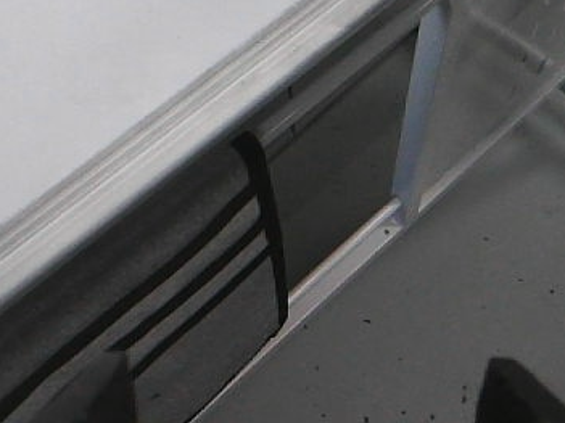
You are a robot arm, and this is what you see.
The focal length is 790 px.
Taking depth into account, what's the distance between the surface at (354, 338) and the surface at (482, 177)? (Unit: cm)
31.1

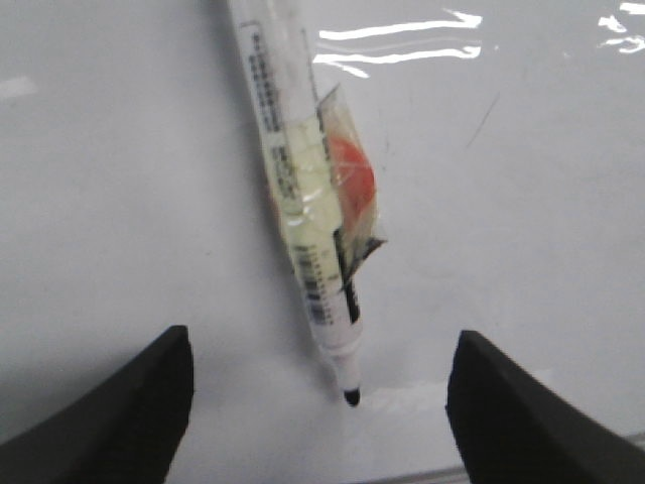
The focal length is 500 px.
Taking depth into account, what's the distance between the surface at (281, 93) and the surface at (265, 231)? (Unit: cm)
4.8

